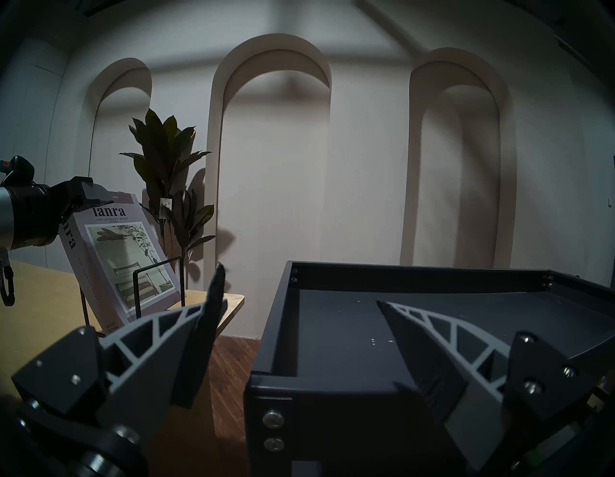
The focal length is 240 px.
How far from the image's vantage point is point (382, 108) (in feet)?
4.546

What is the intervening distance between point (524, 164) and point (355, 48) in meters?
1.380

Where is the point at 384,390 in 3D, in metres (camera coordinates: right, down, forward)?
(0.045, 0.086, 0.121)

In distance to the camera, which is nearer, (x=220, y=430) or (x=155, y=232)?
(x=220, y=430)

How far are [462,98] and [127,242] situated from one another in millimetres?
2128

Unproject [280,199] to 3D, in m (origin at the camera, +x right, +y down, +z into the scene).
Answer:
(-0.169, -0.264, 1.663)

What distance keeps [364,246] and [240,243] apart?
88.9cm

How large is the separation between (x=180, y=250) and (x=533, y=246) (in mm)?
2426

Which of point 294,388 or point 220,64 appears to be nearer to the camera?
point 294,388

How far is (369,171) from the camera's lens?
1.425m

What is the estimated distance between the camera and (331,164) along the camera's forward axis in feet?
4.723

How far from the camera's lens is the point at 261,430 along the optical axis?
120 mm

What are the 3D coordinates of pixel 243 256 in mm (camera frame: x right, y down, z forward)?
(-447, 148, 1724)

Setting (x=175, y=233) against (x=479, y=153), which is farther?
(x=479, y=153)

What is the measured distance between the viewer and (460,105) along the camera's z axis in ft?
4.972

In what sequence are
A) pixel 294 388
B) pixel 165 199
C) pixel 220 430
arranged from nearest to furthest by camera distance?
1. pixel 294 388
2. pixel 220 430
3. pixel 165 199

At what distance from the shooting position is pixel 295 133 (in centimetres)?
161.7

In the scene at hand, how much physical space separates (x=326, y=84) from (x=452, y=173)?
1.104 m

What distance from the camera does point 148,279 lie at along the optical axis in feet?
1.197

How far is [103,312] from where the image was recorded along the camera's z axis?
274mm

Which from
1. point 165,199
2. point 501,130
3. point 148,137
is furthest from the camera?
point 501,130

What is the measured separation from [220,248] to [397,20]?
2068 mm

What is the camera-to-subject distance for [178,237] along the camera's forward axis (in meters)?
1.428
